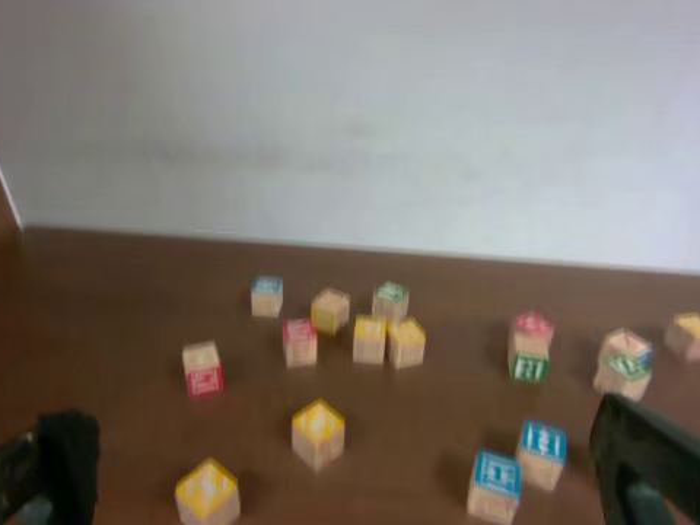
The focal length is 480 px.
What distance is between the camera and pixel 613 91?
56.0cm

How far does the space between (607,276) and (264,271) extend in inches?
18.09

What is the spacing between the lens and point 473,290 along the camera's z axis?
1.968 ft

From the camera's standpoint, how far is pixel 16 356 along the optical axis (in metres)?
0.45

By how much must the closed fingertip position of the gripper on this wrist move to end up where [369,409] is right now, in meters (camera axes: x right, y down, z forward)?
(0.022, 0.096, 0.325)

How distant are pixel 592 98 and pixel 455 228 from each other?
223 millimetres

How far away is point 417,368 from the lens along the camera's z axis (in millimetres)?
469

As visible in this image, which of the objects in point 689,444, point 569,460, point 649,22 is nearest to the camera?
point 689,444

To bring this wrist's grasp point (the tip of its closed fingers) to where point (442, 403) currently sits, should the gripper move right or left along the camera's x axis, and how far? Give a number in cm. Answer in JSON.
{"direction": "right", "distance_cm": 8.8}

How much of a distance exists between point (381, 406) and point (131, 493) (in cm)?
21.0

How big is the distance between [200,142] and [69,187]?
224 mm

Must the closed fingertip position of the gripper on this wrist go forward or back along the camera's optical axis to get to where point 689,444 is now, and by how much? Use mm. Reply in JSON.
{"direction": "back", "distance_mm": 25}

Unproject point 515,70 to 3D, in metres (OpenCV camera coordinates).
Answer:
(0.192, -0.223, 0.557)

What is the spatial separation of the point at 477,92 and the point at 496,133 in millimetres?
56

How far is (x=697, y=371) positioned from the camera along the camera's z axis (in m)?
0.49

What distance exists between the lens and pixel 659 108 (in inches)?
22.26

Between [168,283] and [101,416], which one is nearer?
[101,416]

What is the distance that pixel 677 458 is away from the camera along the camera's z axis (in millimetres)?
69

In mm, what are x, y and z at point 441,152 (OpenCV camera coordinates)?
(116, -141, 611)

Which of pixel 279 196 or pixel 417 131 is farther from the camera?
pixel 279 196

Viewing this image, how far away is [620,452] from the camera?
0.264ft

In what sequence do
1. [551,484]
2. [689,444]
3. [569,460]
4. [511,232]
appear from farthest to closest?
[511,232] → [569,460] → [551,484] → [689,444]

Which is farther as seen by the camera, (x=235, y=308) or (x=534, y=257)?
(x=534, y=257)

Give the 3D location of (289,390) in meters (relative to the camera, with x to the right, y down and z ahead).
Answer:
(-0.056, 0.118, 0.436)

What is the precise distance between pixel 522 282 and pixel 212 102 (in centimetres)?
46.3

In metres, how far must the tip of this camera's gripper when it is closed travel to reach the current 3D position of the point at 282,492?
0.29

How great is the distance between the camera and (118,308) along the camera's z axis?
532mm
